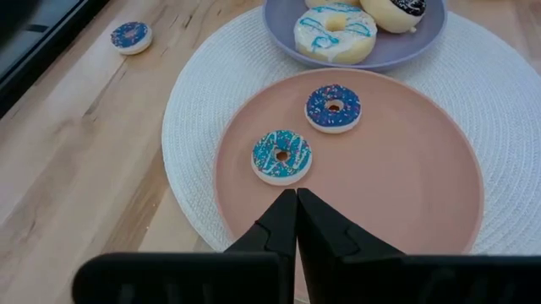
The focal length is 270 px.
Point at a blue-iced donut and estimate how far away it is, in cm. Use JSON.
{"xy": [282, 151], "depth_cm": 22.1}
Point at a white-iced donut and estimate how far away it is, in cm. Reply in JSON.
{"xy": [335, 28], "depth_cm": 27.7}
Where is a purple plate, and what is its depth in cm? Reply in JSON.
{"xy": [399, 46], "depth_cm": 29.2}
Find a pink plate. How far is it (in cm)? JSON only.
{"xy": [393, 173], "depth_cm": 21.9}
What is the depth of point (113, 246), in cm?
21.4
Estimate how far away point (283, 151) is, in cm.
22.0
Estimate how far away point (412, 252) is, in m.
0.18
